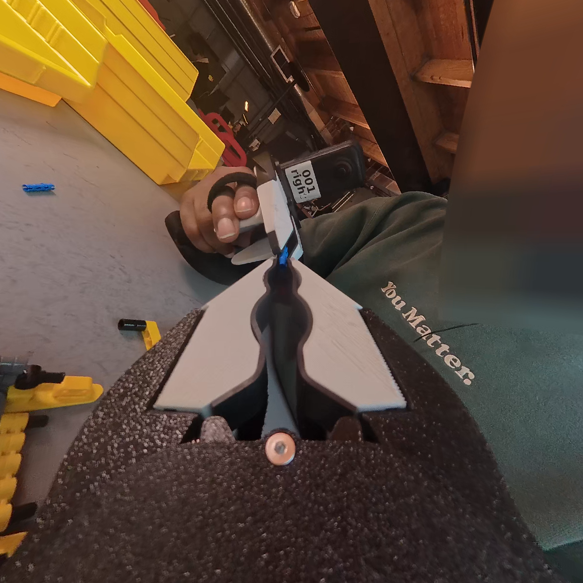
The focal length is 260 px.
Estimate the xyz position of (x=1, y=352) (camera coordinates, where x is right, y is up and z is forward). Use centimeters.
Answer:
(-13.5, -2.9, 11.8)

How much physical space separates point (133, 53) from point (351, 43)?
4.100 metres

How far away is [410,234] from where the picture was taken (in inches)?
13.30

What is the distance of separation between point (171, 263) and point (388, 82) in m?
4.523

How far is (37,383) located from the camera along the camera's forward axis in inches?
4.36

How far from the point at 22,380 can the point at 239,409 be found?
0.347 ft

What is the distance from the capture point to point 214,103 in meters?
4.261

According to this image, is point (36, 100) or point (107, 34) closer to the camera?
point (36, 100)

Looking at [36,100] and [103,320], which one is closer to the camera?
[103,320]

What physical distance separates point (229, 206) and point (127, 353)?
121mm

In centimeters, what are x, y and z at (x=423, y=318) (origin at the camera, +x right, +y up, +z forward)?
(14.0, -2.8, 27.4)

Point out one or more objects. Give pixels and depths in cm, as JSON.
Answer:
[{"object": "loose blue pin", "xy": [37, 187], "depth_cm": 19.6}]

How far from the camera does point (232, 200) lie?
0.190m

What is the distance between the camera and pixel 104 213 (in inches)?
9.62

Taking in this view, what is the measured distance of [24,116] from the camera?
249mm

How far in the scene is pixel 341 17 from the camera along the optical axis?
3.075 meters

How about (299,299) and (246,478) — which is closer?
(246,478)

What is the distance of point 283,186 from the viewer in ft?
0.766
